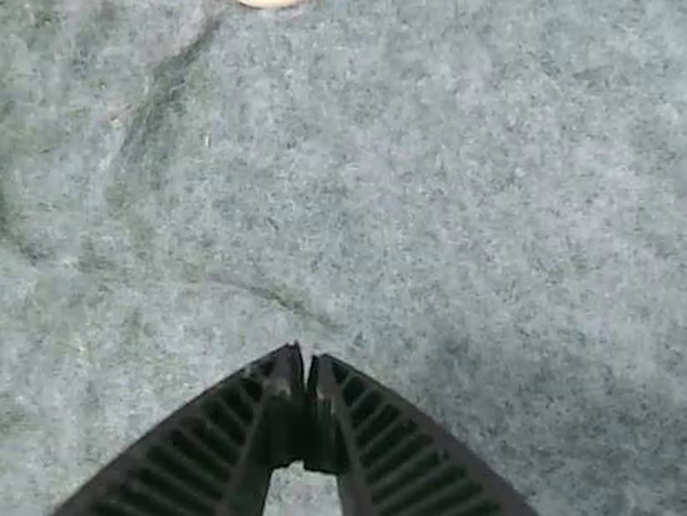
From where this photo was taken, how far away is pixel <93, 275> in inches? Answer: Depth: 7.0 inches.
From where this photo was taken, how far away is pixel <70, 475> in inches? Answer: Depth: 6.4 inches.
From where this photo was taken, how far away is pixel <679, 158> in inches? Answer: Depth: 6.8 inches.
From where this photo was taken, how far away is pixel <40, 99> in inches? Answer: Depth: 7.7 inches.
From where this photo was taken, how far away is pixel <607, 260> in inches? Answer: Depth: 6.5 inches.
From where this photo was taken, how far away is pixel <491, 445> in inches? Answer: Depth: 6.1 inches.
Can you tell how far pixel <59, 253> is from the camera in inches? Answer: It's roughly 7.1 inches from the lens.
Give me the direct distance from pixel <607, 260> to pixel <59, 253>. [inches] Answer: Around 5.0 inches, point to point.
